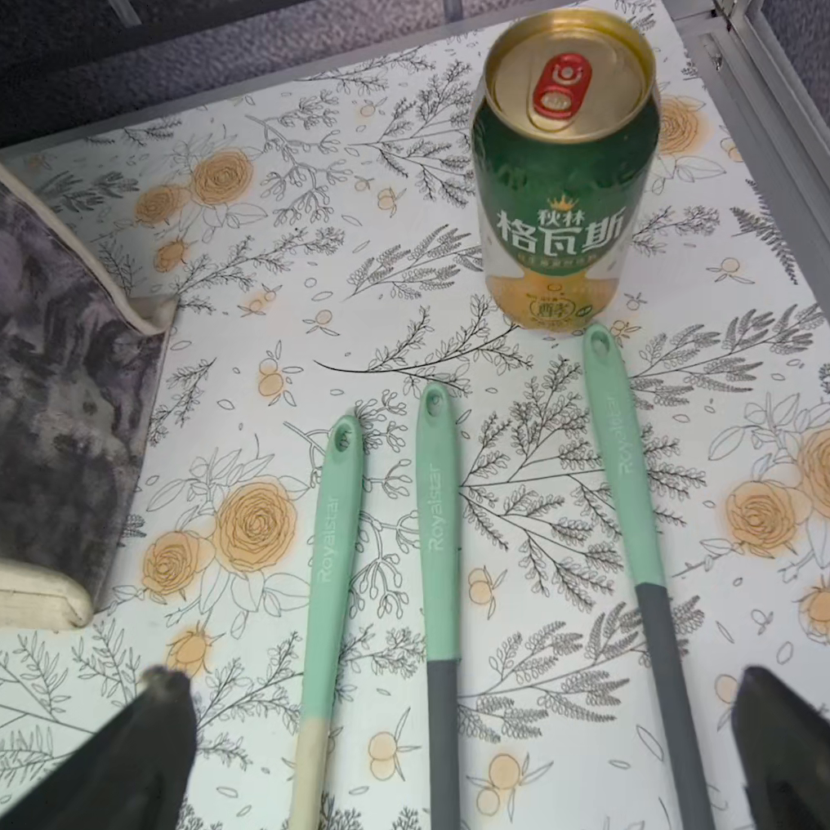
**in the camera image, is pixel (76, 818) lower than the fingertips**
yes

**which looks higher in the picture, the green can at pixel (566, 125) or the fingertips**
the green can at pixel (566, 125)

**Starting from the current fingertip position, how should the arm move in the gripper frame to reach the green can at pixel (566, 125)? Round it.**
right: 3 cm, up: 8 cm, forward: 13 cm

